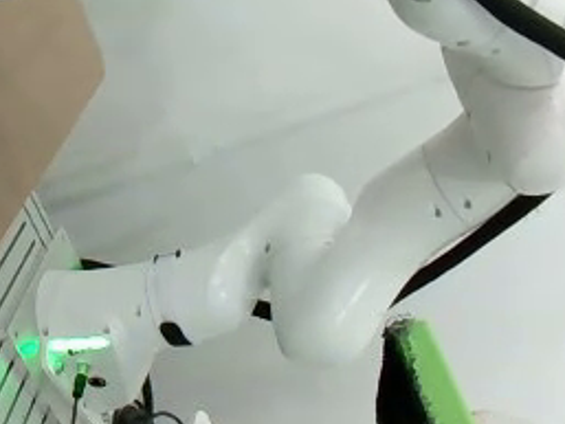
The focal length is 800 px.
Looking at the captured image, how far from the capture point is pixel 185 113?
70.43 inches

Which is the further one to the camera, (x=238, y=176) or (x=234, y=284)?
(x=238, y=176)

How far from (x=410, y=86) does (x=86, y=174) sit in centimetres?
77.8

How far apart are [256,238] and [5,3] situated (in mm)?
409

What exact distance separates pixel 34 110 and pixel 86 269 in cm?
40.2

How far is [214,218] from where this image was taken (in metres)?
1.923

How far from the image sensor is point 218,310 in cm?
96.4

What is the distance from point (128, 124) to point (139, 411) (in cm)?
78.6

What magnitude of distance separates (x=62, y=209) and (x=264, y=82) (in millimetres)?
586

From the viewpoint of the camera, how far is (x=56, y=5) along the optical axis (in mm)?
883

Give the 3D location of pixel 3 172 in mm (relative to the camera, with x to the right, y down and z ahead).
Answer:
(-246, -32, 676)

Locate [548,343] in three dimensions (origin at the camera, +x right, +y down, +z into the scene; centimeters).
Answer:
(69.0, 34.7, 197.9)

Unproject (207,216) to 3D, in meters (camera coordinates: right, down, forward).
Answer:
(-0.178, 0.011, 1.918)

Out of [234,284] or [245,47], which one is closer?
[234,284]

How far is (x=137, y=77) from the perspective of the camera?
174.3 centimetres

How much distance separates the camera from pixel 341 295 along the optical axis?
88.2 cm

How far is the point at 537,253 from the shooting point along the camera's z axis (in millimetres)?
1836

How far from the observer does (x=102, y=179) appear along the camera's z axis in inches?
73.28

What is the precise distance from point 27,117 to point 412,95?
3.754 feet

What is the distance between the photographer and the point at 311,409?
2.024 metres
